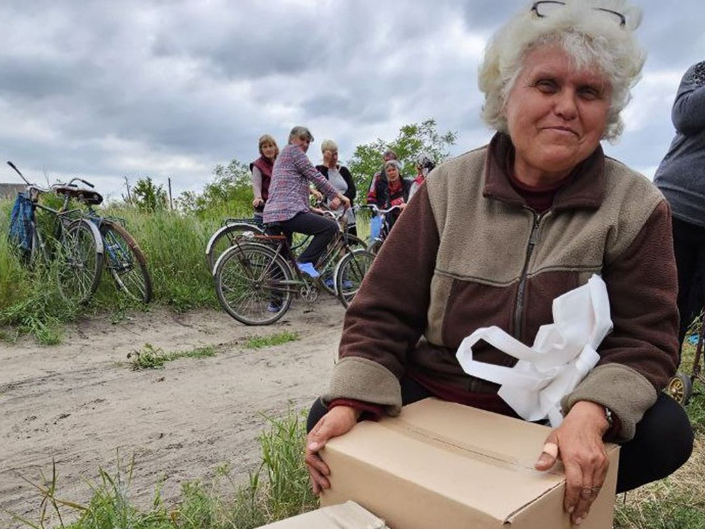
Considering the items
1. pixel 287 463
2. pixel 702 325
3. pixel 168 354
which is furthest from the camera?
pixel 168 354

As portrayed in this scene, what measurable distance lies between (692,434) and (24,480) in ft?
7.41

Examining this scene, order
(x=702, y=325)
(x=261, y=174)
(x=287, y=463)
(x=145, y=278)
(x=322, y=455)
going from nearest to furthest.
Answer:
1. (x=322, y=455)
2. (x=287, y=463)
3. (x=702, y=325)
4. (x=145, y=278)
5. (x=261, y=174)

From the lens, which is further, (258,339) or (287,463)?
(258,339)

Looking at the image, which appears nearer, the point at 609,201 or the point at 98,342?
the point at 609,201

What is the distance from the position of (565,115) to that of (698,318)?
2658 millimetres

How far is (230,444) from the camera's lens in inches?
101

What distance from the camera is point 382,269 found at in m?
1.43

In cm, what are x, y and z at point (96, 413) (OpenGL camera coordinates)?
(-128, -75, -303)

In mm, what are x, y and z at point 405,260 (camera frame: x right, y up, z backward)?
(125, 10, -1420)

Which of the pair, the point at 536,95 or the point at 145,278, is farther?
the point at 145,278

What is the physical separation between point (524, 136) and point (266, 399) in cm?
230

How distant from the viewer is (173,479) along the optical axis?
2223mm

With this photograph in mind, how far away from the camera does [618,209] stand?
1.26 meters

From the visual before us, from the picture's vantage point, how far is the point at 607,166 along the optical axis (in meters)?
1.37

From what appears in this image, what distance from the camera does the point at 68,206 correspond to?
529cm

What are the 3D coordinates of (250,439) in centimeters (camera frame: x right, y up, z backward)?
(-44, -76, -263)

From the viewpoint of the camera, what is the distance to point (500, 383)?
4.21 ft

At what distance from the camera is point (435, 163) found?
9586 millimetres

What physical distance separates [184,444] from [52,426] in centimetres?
76

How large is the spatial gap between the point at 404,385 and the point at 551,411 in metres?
0.37

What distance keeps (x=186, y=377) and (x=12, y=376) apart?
1.05 meters

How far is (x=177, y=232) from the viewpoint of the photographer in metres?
5.93
